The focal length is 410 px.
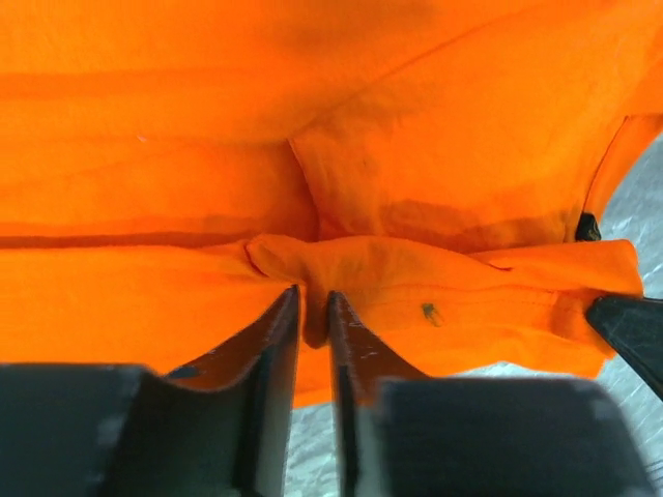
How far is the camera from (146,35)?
0.123 metres

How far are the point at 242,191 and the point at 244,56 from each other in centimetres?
4.8

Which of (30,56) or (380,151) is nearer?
(30,56)

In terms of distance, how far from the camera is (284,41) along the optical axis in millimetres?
138

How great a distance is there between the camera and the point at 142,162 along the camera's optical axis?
14.0 centimetres

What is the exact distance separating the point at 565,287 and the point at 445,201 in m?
0.065

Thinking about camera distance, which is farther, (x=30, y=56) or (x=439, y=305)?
(x=439, y=305)

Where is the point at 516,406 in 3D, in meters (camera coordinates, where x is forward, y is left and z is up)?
(0.032, -0.015, -0.012)

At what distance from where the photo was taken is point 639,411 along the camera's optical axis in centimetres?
42.2

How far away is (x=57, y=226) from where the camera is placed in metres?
0.139

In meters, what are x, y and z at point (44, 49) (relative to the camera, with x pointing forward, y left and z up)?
(0.115, 0.082, 0.058)

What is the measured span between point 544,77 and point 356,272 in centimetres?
12.7

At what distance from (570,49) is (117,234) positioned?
0.204 m

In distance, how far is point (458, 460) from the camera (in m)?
0.030

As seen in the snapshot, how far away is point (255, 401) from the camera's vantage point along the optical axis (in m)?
0.067

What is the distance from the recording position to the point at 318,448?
0.816 feet

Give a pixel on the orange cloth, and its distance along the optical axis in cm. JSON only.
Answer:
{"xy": [315, 300], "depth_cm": 15.3}

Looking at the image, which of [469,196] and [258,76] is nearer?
[258,76]
